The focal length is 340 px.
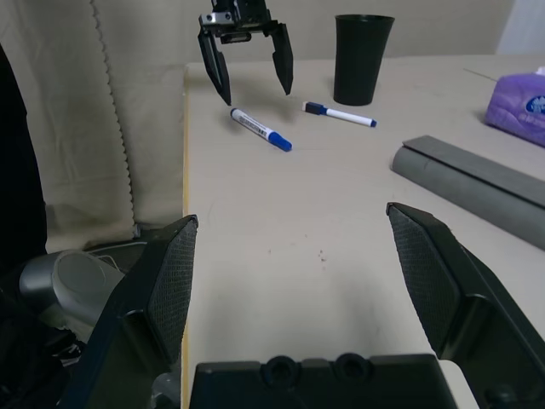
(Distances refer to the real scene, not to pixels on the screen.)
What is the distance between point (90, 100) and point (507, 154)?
3.642 feet

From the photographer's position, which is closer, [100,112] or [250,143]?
[250,143]

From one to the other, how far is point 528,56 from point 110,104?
1.177 meters

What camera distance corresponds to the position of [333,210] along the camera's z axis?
289 mm

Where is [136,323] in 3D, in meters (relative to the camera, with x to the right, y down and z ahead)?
(-0.032, 0.029, 0.081)

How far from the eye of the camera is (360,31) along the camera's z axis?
1.463ft

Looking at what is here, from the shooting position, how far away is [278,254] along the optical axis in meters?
0.244

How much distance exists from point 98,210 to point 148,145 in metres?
0.313

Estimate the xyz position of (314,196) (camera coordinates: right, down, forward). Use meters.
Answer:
(0.043, -0.007, 0.306)

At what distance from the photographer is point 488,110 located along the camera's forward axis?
1.446 ft

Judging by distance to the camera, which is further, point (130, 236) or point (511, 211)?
point (130, 236)

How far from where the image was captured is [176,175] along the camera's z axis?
128.9 centimetres

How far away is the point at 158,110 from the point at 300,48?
20.53 inches

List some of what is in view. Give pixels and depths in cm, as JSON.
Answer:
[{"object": "black cup", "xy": [361, 59], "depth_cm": 46.7}]

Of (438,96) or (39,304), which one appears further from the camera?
(438,96)

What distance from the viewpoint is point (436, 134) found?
0.423m

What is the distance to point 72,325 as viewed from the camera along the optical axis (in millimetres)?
422

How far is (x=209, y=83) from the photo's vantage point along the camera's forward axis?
23.89 inches
